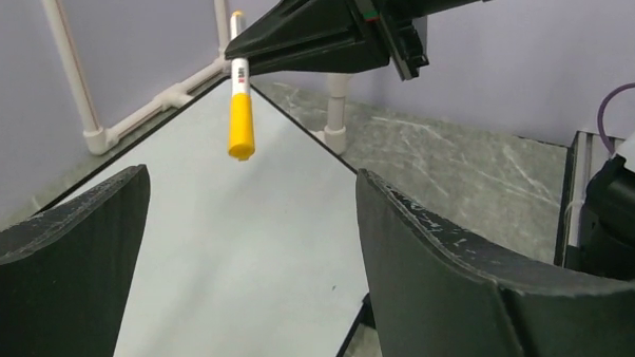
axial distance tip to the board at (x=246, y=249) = 112 millimetres.
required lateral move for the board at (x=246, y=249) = Left.
